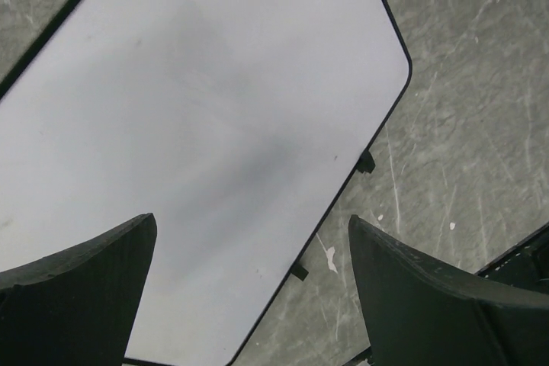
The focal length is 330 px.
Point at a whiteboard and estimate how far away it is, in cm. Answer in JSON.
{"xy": [193, 110], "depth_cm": 24.3}
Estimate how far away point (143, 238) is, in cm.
13.3
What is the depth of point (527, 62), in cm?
47.5
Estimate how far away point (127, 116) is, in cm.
21.8
